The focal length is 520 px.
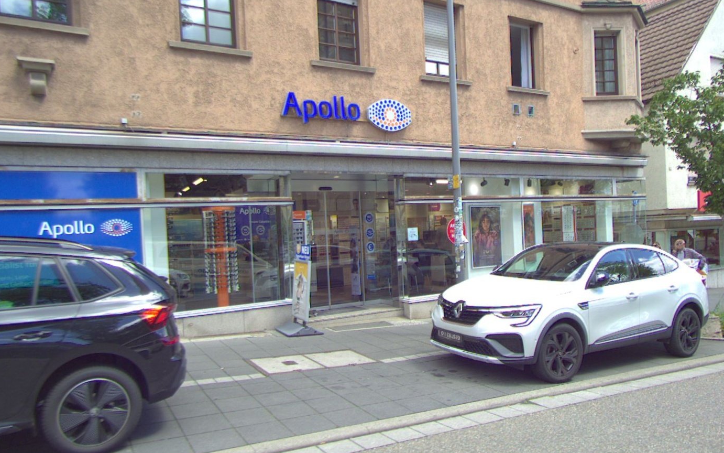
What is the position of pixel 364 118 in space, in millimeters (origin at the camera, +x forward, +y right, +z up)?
(9996, 62, 1990)

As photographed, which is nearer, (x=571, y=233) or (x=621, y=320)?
(x=621, y=320)

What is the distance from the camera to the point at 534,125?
12397 millimetres

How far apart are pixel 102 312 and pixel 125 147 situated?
4692 mm

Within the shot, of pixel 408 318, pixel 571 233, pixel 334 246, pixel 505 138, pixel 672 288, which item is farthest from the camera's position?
pixel 334 246

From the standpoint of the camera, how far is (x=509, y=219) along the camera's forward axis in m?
12.2

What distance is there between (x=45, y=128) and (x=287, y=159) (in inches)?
143

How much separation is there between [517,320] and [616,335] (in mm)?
1750

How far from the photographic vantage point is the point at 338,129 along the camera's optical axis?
9687 millimetres

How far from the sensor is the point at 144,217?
26.7 ft

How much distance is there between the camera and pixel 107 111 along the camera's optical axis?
25.5 ft

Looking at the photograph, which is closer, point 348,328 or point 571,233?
point 348,328

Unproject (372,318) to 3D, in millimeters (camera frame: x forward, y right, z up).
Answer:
(9715, 207, -1674)

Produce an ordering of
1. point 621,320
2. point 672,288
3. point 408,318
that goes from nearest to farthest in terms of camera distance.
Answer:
point 621,320, point 672,288, point 408,318

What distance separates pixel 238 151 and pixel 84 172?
2.33 m

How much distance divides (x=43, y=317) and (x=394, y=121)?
7.66 meters

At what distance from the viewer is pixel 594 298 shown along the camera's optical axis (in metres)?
6.23

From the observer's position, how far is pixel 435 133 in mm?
10794

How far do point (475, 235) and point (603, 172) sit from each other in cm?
429

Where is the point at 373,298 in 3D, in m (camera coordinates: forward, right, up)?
(11.26, 0.26, -1.51)

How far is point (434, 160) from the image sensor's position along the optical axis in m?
10.8

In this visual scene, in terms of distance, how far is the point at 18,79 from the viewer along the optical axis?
723 centimetres

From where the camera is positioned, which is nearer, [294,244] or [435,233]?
[294,244]
